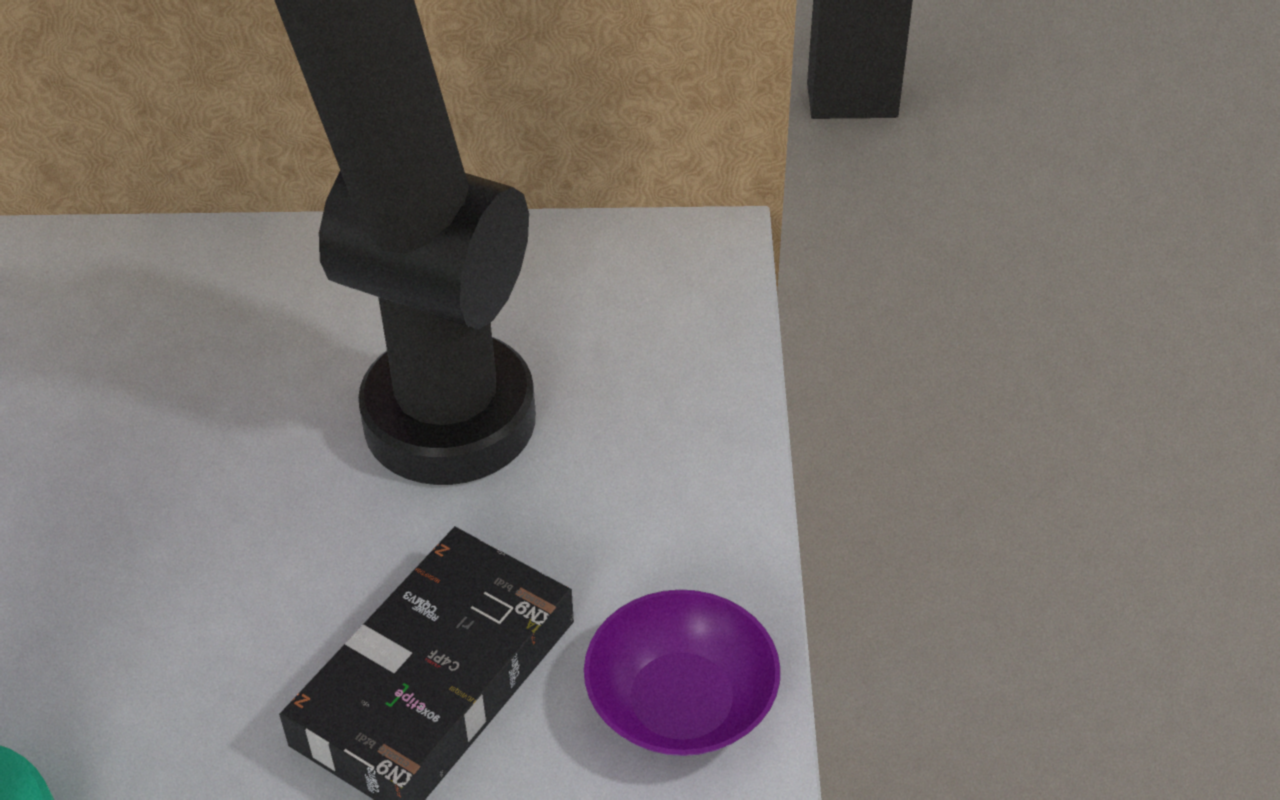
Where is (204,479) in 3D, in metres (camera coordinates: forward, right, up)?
(1.125, -0.279, -0.051)

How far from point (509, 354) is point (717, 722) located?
29.4 centimetres

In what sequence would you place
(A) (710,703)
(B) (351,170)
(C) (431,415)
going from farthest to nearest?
1. (C) (431,415)
2. (A) (710,703)
3. (B) (351,170)

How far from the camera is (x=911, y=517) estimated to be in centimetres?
194.5

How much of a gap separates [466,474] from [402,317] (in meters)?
0.121

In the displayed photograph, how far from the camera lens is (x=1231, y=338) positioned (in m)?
2.130

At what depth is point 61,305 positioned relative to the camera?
1.236 meters

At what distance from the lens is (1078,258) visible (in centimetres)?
222.9

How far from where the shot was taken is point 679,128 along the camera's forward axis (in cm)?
124.7

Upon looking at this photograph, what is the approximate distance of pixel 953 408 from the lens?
2.056 metres

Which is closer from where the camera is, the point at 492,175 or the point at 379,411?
the point at 379,411

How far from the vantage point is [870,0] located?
2.281 m

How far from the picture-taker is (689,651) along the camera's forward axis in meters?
1.026

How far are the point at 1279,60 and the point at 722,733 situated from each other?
1877mm

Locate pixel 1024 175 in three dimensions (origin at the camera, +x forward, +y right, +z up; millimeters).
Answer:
(2341, 512, 299)

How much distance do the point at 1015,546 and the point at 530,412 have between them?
3.070ft

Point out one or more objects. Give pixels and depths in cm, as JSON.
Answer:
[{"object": "box", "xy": [428, 669], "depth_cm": 98.3}]

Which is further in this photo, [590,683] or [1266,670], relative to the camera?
[1266,670]
